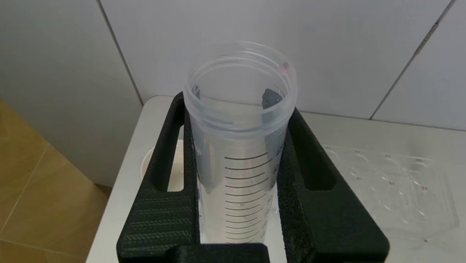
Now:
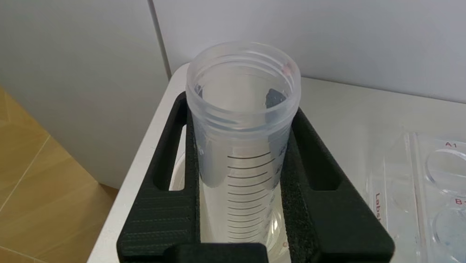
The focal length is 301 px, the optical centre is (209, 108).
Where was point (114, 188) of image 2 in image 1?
[108, 187]
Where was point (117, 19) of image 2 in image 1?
[104, 74]
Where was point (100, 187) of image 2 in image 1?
[95, 187]
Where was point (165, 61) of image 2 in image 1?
[136, 92]
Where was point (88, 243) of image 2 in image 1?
[90, 233]
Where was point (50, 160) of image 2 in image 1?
[50, 167]
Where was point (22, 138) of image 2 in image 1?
[23, 151]
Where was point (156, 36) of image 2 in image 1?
[129, 83]
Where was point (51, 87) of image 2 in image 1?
[56, 113]
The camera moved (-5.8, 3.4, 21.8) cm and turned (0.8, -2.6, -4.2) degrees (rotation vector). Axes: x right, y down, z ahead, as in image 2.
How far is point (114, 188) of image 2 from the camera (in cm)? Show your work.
Match in image 1: (108, 187)
Lens distortion: small
With the camera's turn undone = (108, 187) rotated by (-0.8, 2.6, 4.2) degrees = (117, 183)
Disparity in y = 183 − 188 = -5 px, too small to triangulate
Depth ≈ 108.5 cm
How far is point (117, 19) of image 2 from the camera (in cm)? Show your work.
Match in image 1: (104, 74)
Lens distortion: small
With the camera's turn undone = (104, 74) rotated by (-0.8, 2.6, 4.2) degrees = (122, 72)
Disparity in y = 72 − 19 = 53 px
Pixels from centre = 72 − 108 = -36 px
Depth = (focal length × move down − pixels from centre × move ahead) / disparity = (301 × 3.4 − (-36) × 21.8) / 53 = (1023.4 − (-784.8)) / 53 = 1808.2 / 53 = 34.1 cm
